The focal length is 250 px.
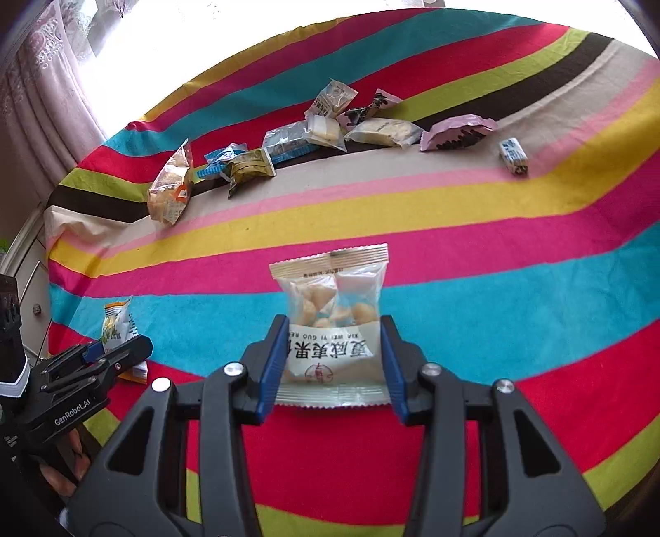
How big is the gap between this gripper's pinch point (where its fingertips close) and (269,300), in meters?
0.059

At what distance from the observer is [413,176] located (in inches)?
8.41

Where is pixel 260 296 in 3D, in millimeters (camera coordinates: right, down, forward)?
(-50, 27, 172)

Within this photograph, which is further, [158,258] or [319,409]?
[158,258]

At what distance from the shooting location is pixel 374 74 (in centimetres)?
28.8

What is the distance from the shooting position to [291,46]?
0.968ft

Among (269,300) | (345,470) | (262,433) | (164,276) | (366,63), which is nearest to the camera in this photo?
(345,470)

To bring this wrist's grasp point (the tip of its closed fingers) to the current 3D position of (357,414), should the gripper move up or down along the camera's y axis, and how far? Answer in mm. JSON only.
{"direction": "down", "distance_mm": 40}

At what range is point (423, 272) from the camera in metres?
0.149

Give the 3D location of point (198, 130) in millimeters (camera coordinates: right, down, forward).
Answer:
(-254, -242, 389)

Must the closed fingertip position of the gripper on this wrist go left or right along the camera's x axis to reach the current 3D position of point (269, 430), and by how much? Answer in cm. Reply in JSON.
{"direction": "left", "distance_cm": 3.5}

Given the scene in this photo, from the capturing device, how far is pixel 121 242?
337mm

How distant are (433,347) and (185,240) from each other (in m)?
0.268

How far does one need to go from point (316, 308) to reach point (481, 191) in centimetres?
16.4

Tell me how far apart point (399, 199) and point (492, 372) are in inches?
5.79

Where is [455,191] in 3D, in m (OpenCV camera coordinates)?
(0.102, -0.055, 0.187)

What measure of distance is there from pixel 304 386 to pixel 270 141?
1.003 feet

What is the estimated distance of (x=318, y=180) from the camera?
0.819 feet

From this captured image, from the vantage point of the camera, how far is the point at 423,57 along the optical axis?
249 mm

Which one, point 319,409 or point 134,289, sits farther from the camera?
point 134,289

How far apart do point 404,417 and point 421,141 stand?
261mm

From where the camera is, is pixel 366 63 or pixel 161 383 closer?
pixel 161 383

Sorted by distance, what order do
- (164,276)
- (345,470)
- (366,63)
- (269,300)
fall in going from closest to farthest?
(345,470)
(269,300)
(164,276)
(366,63)

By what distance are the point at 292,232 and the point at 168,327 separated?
136 mm

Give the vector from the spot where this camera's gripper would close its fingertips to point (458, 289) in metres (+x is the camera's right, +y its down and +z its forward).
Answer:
(0.073, -0.018, 0.004)

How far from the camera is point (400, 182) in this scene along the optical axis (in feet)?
0.695

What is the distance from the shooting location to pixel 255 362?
0.083m
